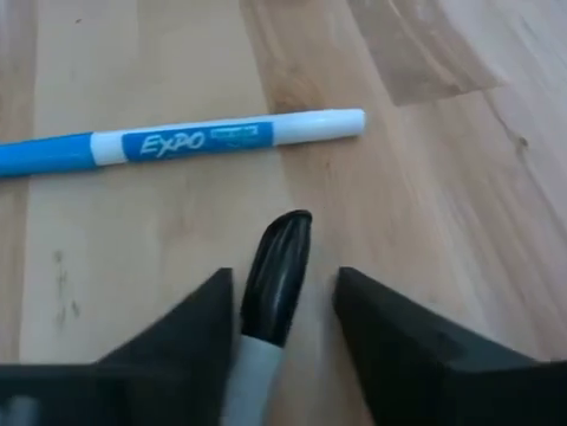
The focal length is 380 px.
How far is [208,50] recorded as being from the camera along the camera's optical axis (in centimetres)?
11.4

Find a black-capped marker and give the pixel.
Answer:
(273, 278)

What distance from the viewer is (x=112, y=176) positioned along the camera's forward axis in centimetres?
9.5

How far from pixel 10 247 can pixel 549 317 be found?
12.5 cm

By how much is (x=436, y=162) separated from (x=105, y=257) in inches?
3.36

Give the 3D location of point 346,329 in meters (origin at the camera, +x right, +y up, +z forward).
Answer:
(0.013, -0.025, 0.084)

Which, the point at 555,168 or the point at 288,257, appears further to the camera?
the point at 555,168

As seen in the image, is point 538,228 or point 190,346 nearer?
point 190,346

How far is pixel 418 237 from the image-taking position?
9.3 centimetres

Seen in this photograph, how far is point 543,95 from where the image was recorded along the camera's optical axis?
0.358 feet

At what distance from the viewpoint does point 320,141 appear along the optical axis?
0.327 feet

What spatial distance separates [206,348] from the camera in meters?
0.064

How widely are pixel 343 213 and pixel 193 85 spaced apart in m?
0.057

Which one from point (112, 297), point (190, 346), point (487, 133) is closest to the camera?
point (190, 346)

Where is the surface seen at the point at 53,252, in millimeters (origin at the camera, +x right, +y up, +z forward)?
(-56, -10, 88)

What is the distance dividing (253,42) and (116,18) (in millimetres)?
46

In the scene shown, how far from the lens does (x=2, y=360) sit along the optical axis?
80mm

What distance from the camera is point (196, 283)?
0.281ft
